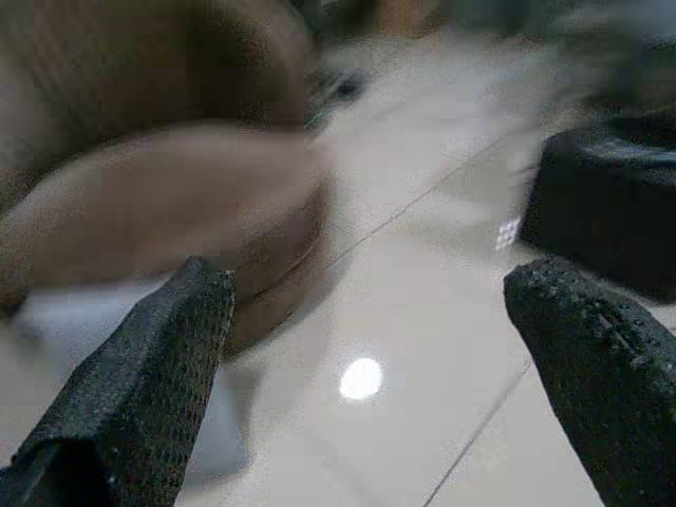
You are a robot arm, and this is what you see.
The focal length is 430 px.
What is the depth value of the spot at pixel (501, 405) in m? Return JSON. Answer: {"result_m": 0.83}
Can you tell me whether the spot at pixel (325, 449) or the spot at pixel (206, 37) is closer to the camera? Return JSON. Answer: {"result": "spot at pixel (325, 449)"}
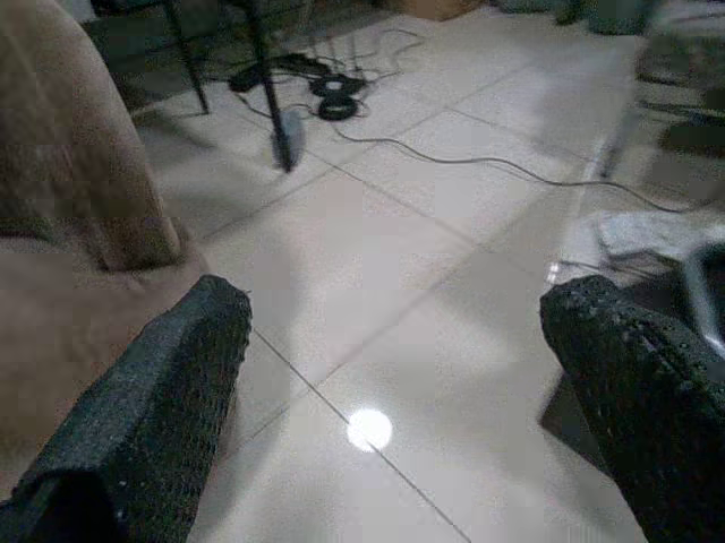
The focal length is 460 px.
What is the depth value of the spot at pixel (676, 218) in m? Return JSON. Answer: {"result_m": 0.99}
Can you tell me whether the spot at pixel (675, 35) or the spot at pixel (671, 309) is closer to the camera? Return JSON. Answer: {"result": "spot at pixel (671, 309)"}
